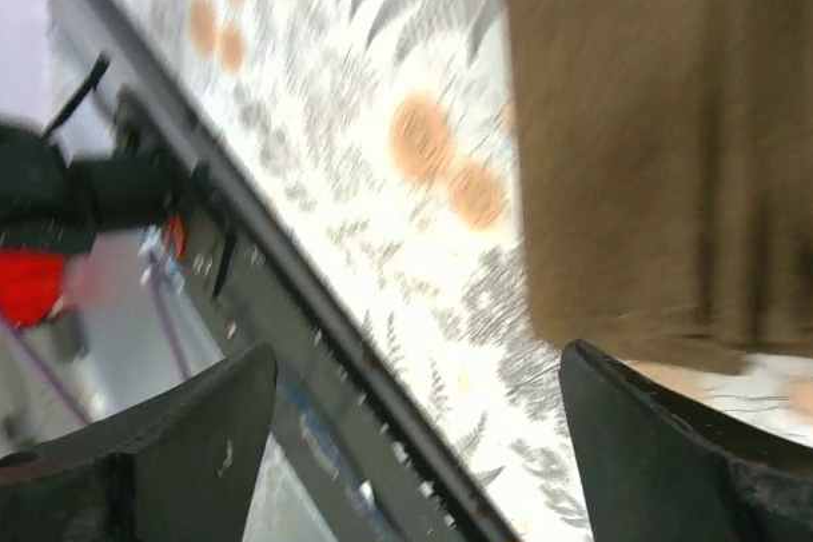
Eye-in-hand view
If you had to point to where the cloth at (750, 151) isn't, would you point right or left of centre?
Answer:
left
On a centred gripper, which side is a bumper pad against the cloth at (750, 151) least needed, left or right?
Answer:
left
